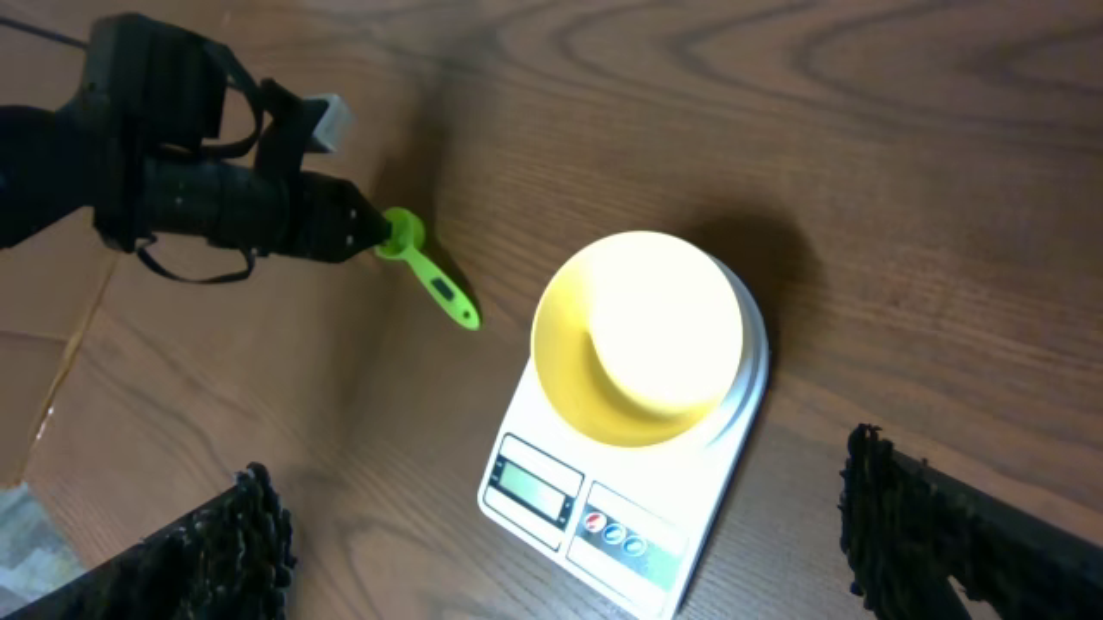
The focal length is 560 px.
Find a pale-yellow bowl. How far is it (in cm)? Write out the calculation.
Position in the image: (638, 326)
Opposite edges: (535, 359), (740, 318)
Apparent size = √((740 − 535)² + (359 − 318)²) = 209 px
Real size ≈ 11.7 cm
Depth = focal length × real size / apparent size = 560 × 11.7 / 209 = 31.3 cm
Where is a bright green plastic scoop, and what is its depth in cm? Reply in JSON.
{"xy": [404, 243], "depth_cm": 48.3}
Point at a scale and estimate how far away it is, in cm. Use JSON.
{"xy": [610, 507], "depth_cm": 34.7}
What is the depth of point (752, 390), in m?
0.322
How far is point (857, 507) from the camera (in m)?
0.085
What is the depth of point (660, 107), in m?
0.421
